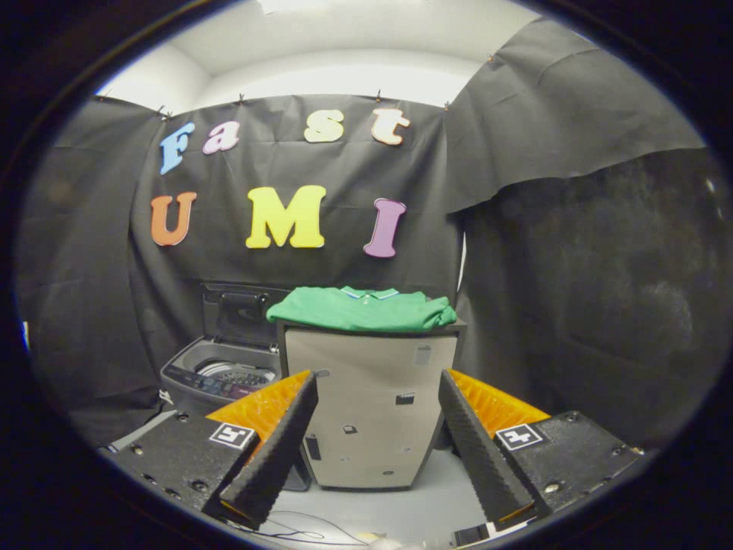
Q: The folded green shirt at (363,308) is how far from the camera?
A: 533mm
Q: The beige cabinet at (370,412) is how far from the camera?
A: 508mm
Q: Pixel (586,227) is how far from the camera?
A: 395mm
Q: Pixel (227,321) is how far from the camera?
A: 773mm
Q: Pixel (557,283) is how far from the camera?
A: 518mm
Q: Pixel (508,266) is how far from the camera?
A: 750mm
